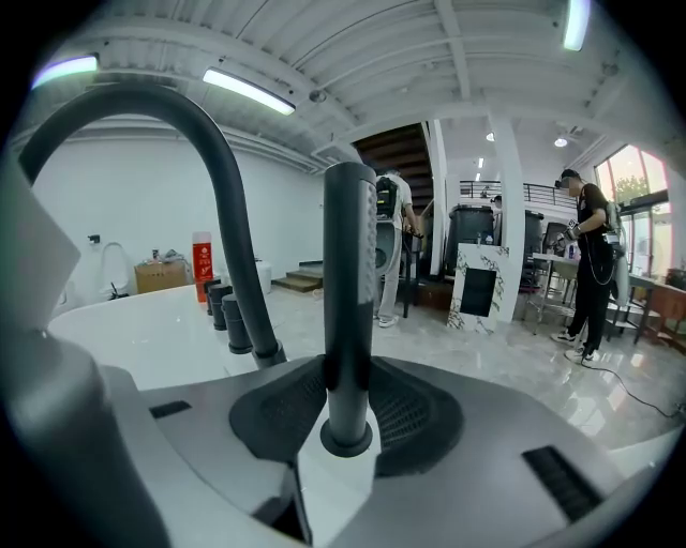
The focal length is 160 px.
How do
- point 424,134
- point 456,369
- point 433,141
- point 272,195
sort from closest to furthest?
1. point 456,369
2. point 433,141
3. point 424,134
4. point 272,195

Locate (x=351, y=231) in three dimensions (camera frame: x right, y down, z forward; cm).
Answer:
(0.4, -2.3, 8.6)

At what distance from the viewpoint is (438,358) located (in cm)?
111.3

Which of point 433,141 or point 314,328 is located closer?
point 314,328

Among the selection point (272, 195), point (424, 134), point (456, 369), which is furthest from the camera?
point (272, 195)

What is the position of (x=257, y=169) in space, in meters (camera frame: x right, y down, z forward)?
(-1.854, -2.227, 2.895)

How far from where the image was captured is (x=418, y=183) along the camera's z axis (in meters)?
3.351

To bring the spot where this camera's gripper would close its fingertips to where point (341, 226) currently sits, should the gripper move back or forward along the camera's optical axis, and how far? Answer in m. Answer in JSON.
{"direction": "back", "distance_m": 0.020}

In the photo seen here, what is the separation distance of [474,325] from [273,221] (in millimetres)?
4040

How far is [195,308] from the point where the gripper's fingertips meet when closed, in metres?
0.539

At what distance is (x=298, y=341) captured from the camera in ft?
4.791

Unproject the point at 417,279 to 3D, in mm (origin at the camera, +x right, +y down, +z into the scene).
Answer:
(1053, 98, 2212)

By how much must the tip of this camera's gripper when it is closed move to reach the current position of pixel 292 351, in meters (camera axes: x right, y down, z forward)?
(-0.450, 0.637, 1.200)

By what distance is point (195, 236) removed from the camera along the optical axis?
40.8 centimetres

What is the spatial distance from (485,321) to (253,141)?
4448 millimetres

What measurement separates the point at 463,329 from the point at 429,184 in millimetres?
3302

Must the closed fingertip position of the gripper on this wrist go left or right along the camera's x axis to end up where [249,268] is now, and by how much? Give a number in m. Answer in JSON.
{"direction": "left", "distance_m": 0.075}

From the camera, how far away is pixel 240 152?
250.7 centimetres

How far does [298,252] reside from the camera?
419.9 centimetres

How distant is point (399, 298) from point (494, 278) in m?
1.414

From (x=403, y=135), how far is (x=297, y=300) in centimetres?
367.8

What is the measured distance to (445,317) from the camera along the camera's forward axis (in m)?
1.797

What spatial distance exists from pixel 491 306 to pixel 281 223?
161.51 inches

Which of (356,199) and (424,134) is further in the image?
(424,134)

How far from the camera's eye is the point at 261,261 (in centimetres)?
297.9

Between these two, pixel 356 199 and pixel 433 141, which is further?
pixel 433 141

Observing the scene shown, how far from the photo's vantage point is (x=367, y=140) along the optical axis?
109.27 inches
